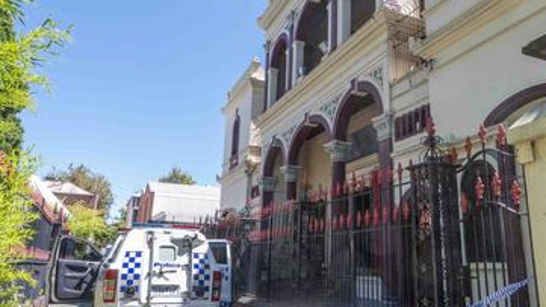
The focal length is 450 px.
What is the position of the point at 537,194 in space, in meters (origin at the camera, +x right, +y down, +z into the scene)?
(1.75, 0.27, 2.83)

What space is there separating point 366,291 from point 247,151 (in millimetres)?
13245

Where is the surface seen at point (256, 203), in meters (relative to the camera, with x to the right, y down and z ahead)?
(-0.58, 1.94, 17.44)

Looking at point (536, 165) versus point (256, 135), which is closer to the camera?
point (536, 165)

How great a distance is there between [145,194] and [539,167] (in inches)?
1697

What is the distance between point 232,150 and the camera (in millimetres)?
21865

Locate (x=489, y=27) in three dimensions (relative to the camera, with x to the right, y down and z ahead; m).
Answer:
(3.66, -2.11, 7.27)

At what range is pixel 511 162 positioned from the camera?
5.66 m

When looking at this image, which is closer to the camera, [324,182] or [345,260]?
[345,260]

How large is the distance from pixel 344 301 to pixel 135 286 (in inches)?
125

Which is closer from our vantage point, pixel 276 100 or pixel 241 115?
pixel 276 100

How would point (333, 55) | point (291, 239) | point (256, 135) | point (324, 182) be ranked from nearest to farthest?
1. point (291, 239)
2. point (333, 55)
3. point (324, 182)
4. point (256, 135)

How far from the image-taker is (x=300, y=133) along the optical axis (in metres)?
14.2

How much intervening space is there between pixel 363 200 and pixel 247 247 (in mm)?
5604

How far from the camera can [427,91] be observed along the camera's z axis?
28.8 ft

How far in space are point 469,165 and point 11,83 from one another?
4.17 meters

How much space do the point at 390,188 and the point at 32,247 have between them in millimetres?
6397

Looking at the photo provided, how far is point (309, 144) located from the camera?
15866mm

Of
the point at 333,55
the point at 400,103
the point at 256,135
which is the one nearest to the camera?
the point at 400,103

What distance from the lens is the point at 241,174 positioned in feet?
65.1

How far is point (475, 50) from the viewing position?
754 cm

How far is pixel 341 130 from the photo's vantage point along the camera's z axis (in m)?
11.9

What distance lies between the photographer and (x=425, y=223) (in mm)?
4443
